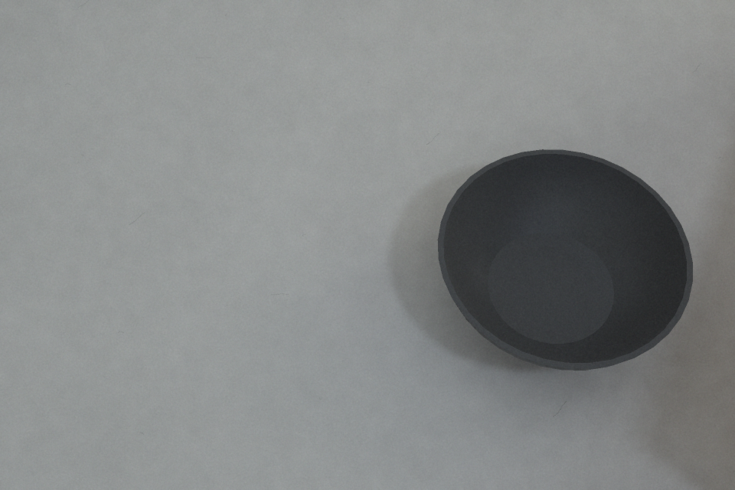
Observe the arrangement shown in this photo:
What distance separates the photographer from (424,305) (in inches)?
18.85

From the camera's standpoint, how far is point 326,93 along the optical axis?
21.86 inches

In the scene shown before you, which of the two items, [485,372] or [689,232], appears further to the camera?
[689,232]

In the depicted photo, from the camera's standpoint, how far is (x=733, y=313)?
18.79 inches

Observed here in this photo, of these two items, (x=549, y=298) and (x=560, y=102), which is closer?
(x=549, y=298)

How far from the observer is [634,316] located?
46.0 centimetres

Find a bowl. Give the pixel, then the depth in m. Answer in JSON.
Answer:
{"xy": [565, 259], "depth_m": 0.489}

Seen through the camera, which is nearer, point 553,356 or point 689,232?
point 553,356

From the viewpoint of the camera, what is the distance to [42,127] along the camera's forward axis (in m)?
0.540

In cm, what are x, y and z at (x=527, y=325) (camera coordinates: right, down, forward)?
(8.5, 4.3, 46.8)

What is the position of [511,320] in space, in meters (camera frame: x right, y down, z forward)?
(0.077, 0.040, 0.469)

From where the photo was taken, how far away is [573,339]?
0.464 metres

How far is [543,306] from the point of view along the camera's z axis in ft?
1.556

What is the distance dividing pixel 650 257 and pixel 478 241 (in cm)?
9.2

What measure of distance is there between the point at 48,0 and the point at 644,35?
40.0 centimetres

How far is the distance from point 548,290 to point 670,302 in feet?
0.213

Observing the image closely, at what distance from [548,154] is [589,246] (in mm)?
58

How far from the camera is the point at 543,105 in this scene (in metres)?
0.551
